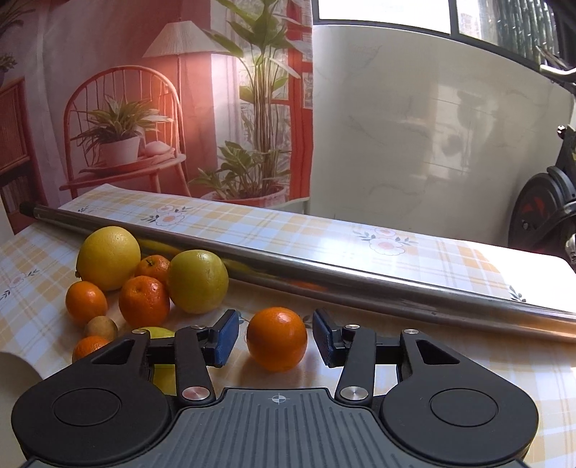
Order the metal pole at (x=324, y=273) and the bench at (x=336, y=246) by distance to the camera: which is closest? the metal pole
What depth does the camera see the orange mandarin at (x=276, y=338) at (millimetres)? 138 mm
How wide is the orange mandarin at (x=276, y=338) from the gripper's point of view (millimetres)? 34 mm
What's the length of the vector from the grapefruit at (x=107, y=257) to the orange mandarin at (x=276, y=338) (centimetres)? 15.0 cm
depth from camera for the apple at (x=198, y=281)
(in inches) 6.8 in
